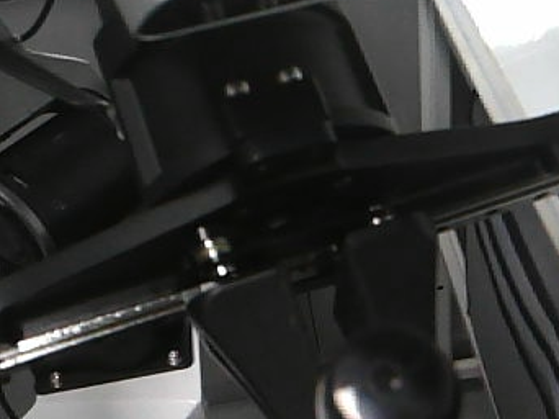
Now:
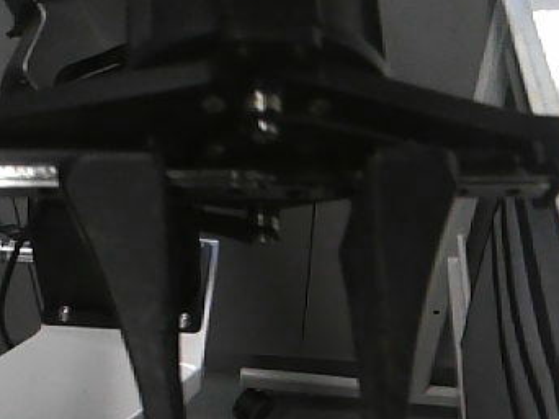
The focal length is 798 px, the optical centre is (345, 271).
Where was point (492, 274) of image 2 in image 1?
[477, 237]
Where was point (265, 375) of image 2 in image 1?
hidden
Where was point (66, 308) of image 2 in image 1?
[56, 374]
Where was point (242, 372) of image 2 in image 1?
hidden
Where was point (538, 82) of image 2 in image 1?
[467, 38]
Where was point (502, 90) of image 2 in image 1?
[445, 55]
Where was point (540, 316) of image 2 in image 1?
[527, 267]
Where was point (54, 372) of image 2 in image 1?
out of view
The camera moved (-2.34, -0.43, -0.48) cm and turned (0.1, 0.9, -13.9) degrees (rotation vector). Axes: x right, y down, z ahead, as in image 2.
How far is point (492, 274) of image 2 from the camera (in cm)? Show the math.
Match in image 1: (477, 237)
Lens distortion: small
Without the rotation = (477, 237) rotated by (-0.1, -0.9, 13.9) degrees = (468, 270)
Shift in x = 468 − 492 = -24 px
Pixels from centre = 468 − 345 = 123 px
Depth = (focal length × move right − pixels from centre × move ahead) ÷ shift = (798 × (-2.34) − 123 × (-0.48)) ÷ (-24) = (-1867.32 − (-59.04)) ÷ (-24) = -1808.28 ÷ (-24) = 75.3 cm
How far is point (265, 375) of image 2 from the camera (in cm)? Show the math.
Match in image 1: hidden, so can't triangulate
Depth ≈ 133.3 cm
